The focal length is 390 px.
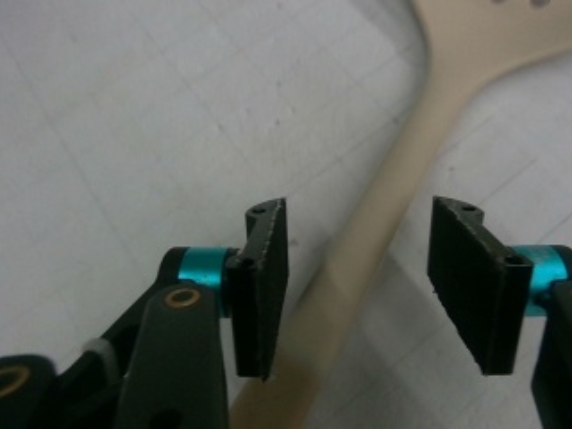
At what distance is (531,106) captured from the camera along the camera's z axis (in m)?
0.120

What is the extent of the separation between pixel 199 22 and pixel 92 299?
0.350ft

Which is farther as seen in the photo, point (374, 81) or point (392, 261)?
point (374, 81)

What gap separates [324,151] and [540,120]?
0.070 metres

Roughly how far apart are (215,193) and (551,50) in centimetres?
12.2

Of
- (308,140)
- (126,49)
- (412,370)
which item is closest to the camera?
(412,370)

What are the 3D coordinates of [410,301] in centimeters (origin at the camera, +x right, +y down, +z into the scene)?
(3.5, 2.4, 10.7)

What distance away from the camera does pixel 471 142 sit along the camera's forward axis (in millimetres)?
119

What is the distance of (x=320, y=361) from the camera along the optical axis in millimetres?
105

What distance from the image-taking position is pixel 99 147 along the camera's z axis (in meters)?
0.139

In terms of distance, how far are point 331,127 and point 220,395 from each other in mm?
98

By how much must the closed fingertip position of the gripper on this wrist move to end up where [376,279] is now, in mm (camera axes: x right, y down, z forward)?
(8, 10, -1)

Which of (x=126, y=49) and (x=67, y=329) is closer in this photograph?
(x=67, y=329)

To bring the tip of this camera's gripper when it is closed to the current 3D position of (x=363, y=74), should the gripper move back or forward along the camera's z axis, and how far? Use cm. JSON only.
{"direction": "forward", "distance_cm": 2.2}

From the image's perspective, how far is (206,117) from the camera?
0.449 ft

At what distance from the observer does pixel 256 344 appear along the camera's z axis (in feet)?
0.232

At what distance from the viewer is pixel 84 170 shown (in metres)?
0.137

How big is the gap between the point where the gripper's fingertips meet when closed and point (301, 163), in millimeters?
32

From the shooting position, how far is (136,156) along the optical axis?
13.6cm

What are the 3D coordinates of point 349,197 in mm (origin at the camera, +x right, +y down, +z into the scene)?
(20, -5, 119)

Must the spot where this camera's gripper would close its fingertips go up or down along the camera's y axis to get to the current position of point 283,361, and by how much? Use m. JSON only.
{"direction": "down", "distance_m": 0.032}

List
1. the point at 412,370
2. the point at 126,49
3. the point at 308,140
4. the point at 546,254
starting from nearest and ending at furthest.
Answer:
the point at 546,254, the point at 412,370, the point at 308,140, the point at 126,49

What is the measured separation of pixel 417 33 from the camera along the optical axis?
0.445ft

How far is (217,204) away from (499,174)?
0.290 feet

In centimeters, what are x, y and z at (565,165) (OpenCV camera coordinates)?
(8.6, -1.5, 11.2)

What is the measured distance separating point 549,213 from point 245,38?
0.119 m
